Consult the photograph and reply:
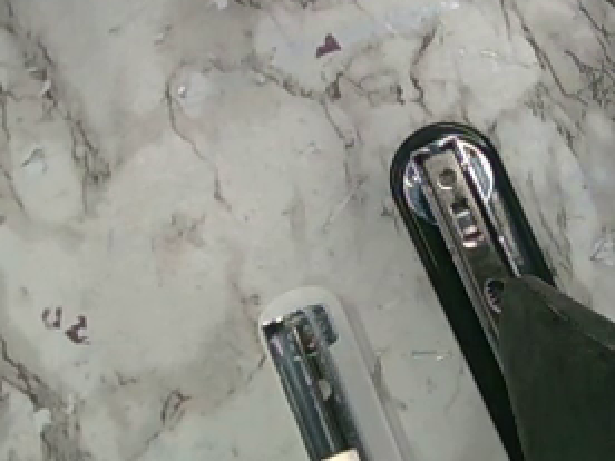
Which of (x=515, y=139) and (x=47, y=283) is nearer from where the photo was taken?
(x=515, y=139)

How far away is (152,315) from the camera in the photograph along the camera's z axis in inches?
12.21

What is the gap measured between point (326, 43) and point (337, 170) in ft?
0.15

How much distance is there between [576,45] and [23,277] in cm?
21.3

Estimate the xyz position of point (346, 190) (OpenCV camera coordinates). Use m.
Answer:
(0.013, -0.014, 0.300)

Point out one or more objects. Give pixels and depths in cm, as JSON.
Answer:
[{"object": "stapler", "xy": [464, 230], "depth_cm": 26.1}]

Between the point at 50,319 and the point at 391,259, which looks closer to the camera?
the point at 391,259

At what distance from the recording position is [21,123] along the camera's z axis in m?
0.33

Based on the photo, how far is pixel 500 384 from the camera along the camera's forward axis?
10.78 inches

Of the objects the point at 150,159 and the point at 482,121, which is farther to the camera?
the point at 150,159

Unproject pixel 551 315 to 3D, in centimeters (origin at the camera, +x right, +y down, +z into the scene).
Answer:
(3.4, 1.2, 12.5)

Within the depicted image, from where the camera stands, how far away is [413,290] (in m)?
0.29

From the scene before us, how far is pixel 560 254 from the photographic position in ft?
0.92

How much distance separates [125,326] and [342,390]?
0.09m

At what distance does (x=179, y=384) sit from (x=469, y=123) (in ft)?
0.44

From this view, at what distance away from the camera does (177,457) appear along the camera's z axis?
30.1 centimetres

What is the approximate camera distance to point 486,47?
0.30m

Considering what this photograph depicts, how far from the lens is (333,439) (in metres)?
0.26
